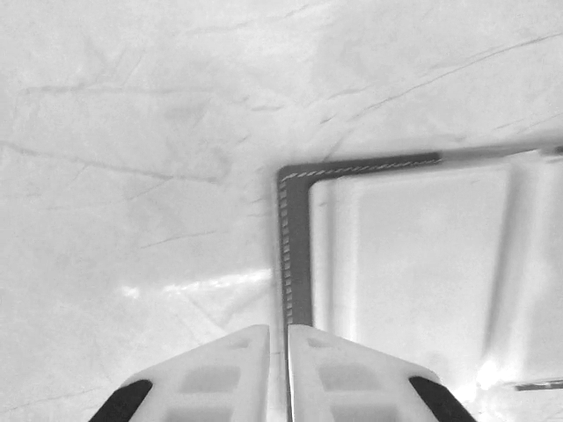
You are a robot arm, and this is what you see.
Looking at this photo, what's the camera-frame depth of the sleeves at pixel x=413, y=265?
About 11.7 cm
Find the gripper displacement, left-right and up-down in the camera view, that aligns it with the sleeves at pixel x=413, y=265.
Right 4.6 cm; up 0.5 cm
